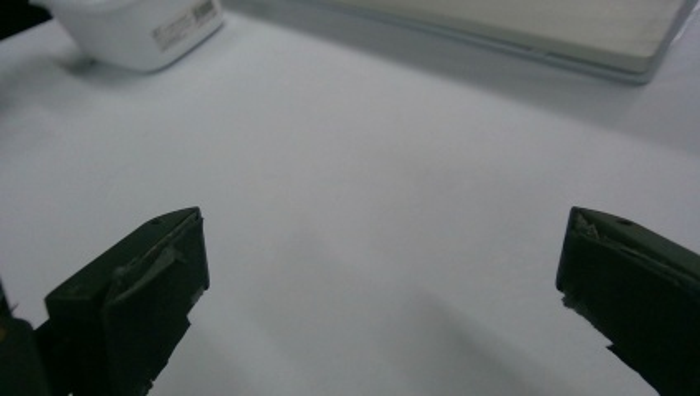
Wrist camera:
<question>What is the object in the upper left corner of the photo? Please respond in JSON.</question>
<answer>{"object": "white plastic container"}</answer>
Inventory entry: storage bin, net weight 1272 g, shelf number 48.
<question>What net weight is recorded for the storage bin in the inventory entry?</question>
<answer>The recorded net weight of the storage bin is 1272 g.</answer>
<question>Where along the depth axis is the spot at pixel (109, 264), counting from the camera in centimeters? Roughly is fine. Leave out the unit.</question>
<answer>6</answer>
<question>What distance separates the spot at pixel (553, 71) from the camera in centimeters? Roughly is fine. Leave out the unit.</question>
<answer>22</answer>
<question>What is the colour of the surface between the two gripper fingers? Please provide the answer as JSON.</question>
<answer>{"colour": "white"}</answer>
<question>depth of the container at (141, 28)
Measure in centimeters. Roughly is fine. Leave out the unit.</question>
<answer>27</answer>
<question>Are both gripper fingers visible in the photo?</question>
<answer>Yes, both gripper fingers are visible.</answer>
